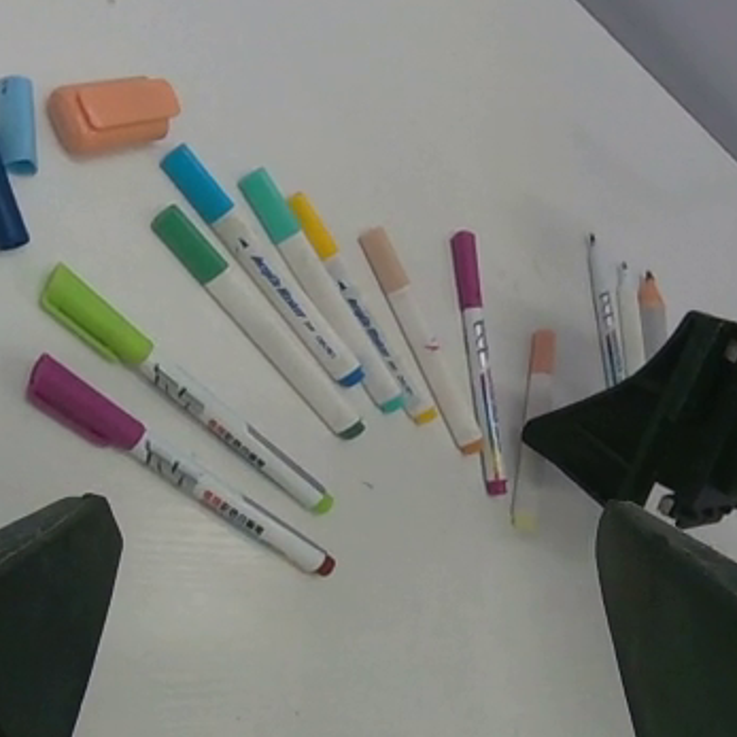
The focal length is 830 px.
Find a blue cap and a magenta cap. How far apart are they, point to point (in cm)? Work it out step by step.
Blue cap: at (183, 164), depth ≈ 31.8 cm
Magenta cap: at (56, 391), depth ≈ 26.5 cm
Gap across the image ≈ 9.4 cm
Depth gap = 31.8 - 26.5 = 5.3 cm
Straight-line distance = √(gap across the image² + depth gap²) = √(9.4² + 5.3²) = 10.8 cm
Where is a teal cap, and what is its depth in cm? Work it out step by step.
Position in the image: (258, 190)
Opposite edges: (250, 175), (288, 236)
Span in the image = √((288 - 250)² + (236 - 175)²) = 72 px
Physical span ≈ 2.9 cm
Depth = focal length × physical span / span in the image = 830 × 2.9 / 72 = 33.4 cm
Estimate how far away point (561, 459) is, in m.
0.43
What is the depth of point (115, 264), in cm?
29.9
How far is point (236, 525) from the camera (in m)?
0.32
